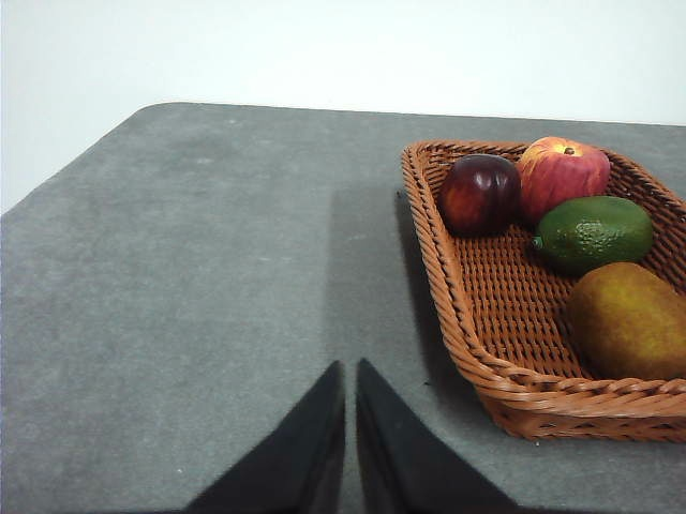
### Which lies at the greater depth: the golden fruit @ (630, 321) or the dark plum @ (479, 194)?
The dark plum

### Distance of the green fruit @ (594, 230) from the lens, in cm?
32.5 cm

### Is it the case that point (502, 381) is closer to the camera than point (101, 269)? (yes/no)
Yes

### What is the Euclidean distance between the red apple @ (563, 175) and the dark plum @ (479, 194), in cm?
6.3 cm

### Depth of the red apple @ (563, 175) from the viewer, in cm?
36.4 cm

